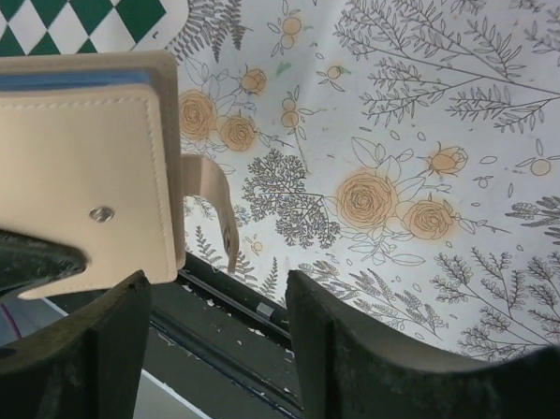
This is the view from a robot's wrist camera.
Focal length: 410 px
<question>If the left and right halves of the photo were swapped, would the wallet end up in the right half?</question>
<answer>yes</answer>
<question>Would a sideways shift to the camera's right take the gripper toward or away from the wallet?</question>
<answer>away from</answer>
